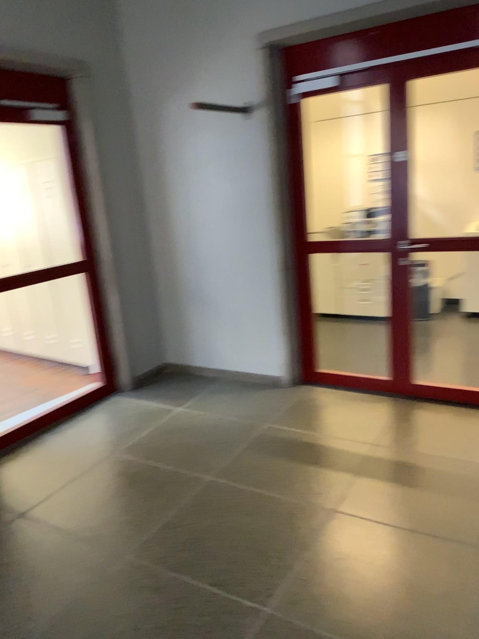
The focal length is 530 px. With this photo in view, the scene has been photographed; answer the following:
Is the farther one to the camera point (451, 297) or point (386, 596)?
point (451, 297)

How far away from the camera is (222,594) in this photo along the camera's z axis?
2066mm

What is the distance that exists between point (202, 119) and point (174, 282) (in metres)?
1.29

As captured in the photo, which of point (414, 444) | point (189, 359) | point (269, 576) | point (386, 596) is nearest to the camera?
point (386, 596)

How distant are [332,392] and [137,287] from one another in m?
1.80

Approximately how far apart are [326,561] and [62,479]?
159 centimetres

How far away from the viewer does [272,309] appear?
4.03m

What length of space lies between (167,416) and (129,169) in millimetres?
1957

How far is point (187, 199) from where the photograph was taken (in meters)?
4.16

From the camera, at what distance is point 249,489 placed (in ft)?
9.04

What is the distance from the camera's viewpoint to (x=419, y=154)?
3.28 meters

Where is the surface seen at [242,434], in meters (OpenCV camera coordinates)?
(0.02, 0.78, 3.38)

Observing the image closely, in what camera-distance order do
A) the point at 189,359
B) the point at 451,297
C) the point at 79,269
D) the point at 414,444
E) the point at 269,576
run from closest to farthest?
1. the point at 269,576
2. the point at 414,444
3. the point at 451,297
4. the point at 79,269
5. the point at 189,359

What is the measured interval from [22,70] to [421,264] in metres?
2.87

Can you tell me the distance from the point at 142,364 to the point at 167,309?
0.52 m

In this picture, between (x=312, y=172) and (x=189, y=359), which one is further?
(x=189, y=359)

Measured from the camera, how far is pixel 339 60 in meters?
3.36

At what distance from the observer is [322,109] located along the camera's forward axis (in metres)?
3.51

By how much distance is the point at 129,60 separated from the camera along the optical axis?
4.09 metres

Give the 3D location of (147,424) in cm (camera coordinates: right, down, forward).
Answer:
(-63, 77, 365)

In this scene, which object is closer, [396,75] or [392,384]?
[396,75]

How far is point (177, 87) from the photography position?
395 cm

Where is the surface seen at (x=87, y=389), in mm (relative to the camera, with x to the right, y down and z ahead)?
(-1178, 599, 4129)
